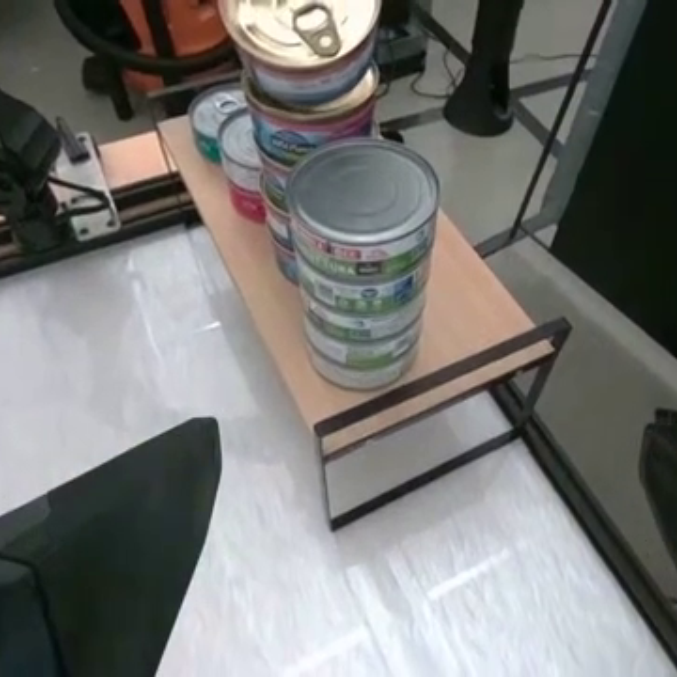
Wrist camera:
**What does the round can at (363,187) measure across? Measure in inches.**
I'd say 3.2 inches.

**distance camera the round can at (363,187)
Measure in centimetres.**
Somewhere near 33.7 centimetres.

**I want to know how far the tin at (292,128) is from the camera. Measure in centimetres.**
Close to 37.0 centimetres.

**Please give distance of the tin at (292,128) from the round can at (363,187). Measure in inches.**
They're about 2.8 inches apart.

